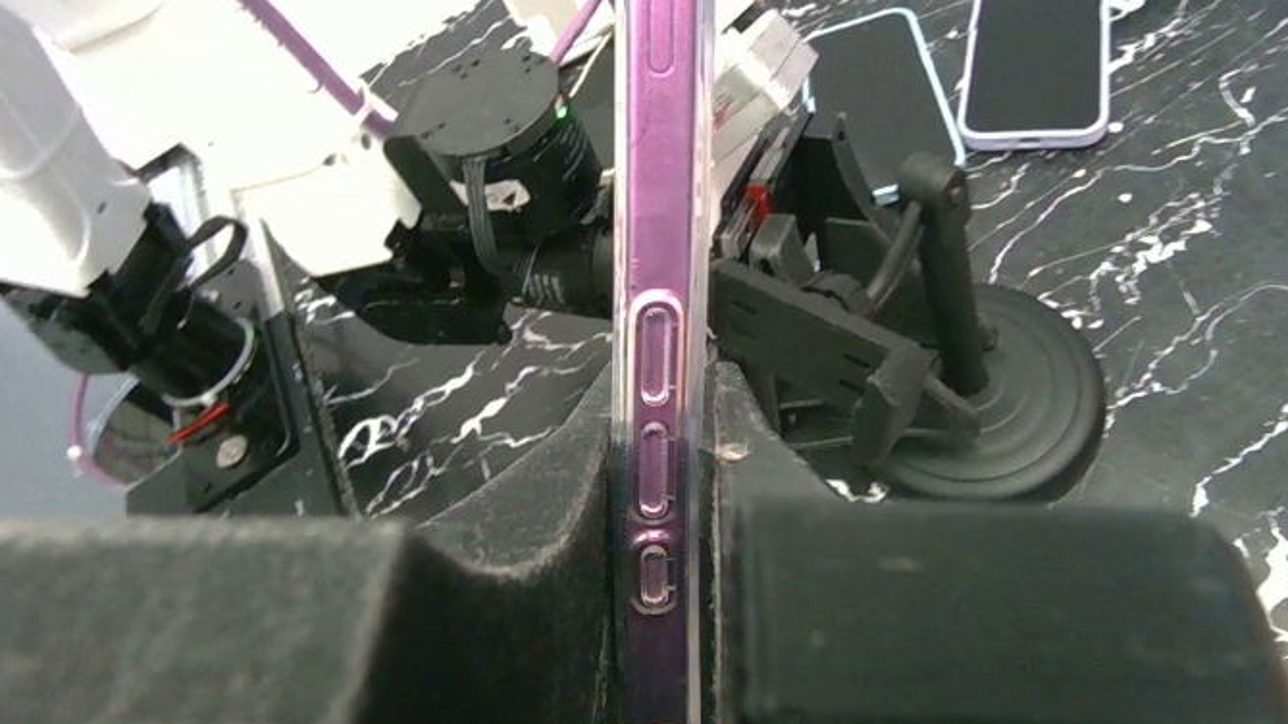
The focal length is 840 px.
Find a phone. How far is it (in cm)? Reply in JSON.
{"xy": [1036, 45], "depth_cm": 47.4}
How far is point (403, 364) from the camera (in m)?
0.500
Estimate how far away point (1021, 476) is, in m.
0.336
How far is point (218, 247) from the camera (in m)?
0.611
